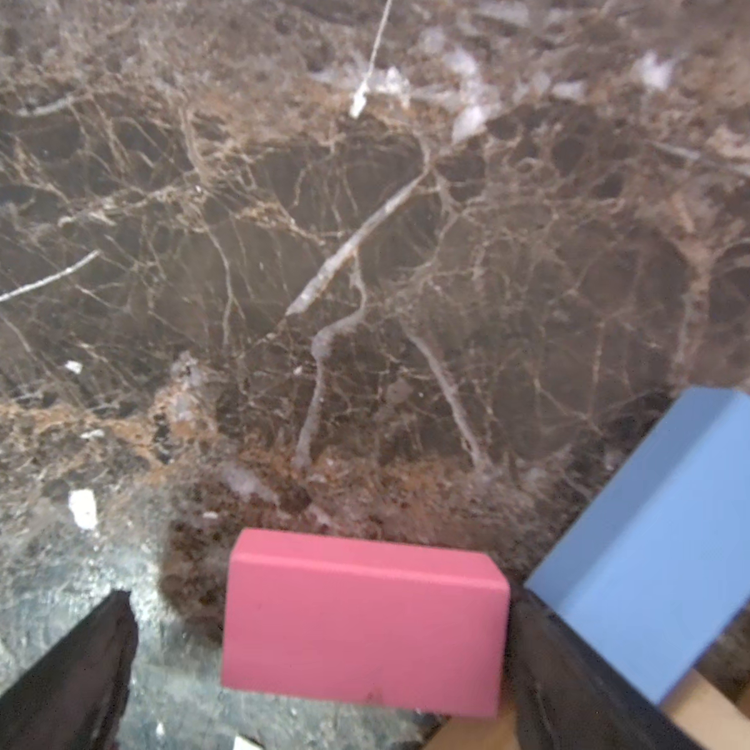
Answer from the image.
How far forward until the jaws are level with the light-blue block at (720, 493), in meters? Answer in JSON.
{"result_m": 0.008}

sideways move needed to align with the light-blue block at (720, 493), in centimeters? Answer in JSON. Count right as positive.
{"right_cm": 8.5}

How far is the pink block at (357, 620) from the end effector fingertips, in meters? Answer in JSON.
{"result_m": 0.010}

